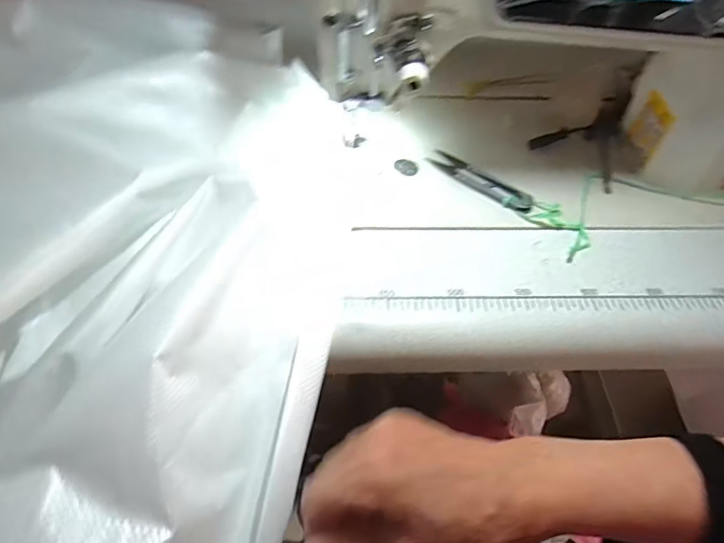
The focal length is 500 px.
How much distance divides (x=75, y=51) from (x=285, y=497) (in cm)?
37.7

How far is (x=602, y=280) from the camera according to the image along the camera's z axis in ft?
1.23

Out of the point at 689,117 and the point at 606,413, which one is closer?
the point at 689,117

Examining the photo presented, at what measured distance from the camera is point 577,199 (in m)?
0.42

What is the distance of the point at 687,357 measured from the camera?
1.228 feet

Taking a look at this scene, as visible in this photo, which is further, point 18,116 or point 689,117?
point 689,117

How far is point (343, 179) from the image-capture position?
1.376ft

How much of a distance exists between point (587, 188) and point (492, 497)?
286 mm

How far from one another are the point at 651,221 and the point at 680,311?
0.08 m

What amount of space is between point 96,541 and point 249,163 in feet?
0.86

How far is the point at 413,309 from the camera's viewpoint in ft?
1.17

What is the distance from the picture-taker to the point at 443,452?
0.843 feet

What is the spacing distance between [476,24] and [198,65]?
202 millimetres

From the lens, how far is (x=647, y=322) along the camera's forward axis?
360 millimetres

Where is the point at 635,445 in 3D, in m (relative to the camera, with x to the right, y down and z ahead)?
(0.144, 0.092, 0.264)

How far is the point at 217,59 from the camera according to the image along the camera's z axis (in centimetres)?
38.6

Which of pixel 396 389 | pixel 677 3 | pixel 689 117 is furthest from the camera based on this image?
pixel 396 389

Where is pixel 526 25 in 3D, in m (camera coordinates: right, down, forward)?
(0.101, -0.151, 0.309)

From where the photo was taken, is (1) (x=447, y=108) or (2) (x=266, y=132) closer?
(2) (x=266, y=132)

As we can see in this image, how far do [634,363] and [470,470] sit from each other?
198mm

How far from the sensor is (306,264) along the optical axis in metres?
0.35

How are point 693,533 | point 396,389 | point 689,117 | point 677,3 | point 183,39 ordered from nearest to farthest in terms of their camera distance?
point 693,533 → point 677,3 → point 689,117 → point 183,39 → point 396,389

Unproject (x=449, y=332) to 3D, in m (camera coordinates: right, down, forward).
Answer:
(0.062, 0.043, 0.354)
